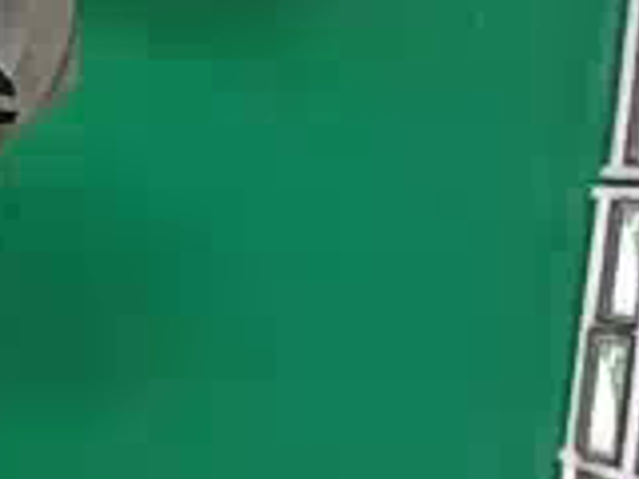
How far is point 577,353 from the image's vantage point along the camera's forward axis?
0.53m

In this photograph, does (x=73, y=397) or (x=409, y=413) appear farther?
(x=409, y=413)

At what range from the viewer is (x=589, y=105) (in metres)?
0.52

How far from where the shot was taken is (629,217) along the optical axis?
49.9 centimetres

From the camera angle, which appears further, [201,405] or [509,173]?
[509,173]

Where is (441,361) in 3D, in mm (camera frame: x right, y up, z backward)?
(68, -66, -479)

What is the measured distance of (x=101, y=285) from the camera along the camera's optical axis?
1.263 ft

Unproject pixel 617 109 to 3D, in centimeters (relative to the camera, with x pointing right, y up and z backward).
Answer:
(18.6, 8.1, -52.5)

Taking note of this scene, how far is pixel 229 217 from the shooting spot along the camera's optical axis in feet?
1.35

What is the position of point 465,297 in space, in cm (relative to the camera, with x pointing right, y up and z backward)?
(8.2, -3.2, -48.4)

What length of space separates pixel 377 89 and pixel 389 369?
147 millimetres

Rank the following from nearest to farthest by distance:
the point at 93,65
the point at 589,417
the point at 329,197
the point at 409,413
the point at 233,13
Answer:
the point at 93,65 < the point at 233,13 < the point at 329,197 < the point at 409,413 < the point at 589,417

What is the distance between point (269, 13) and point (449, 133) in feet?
0.41

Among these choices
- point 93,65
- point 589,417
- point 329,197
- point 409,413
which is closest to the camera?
point 93,65

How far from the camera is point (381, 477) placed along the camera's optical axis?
1.523ft

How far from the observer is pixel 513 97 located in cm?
49.4

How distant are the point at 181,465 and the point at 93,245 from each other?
0.11 metres

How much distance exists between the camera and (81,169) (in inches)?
14.83

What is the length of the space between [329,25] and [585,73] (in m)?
0.18

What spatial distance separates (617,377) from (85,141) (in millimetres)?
318

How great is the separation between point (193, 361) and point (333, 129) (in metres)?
0.13

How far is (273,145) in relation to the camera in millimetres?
421
